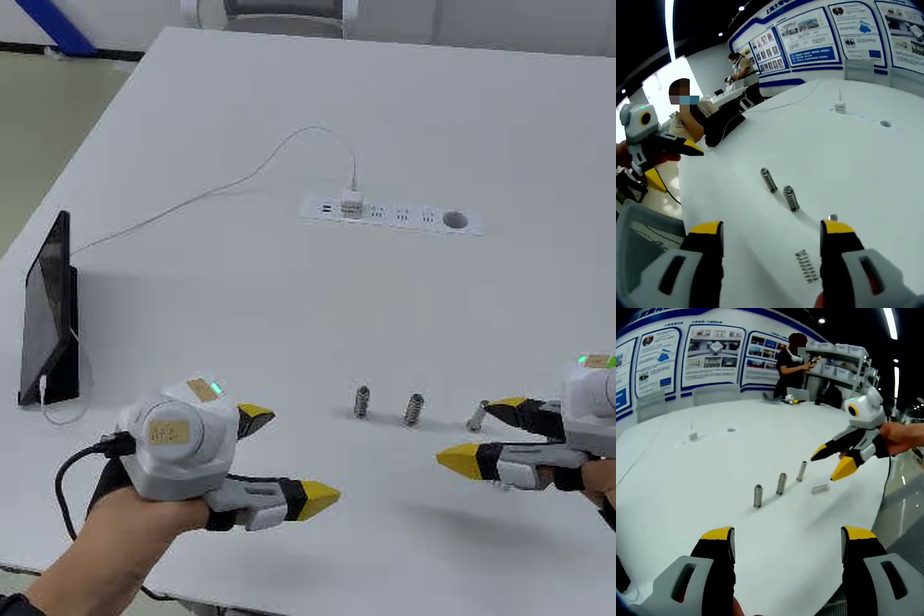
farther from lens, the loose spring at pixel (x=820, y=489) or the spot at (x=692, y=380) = spot at (x=692, y=380)
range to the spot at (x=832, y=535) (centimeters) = 22.1
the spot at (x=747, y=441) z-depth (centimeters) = 48.8
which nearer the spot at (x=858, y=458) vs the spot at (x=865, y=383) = spot at (x=858, y=458)
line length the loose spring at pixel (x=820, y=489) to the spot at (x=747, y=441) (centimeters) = 30.5
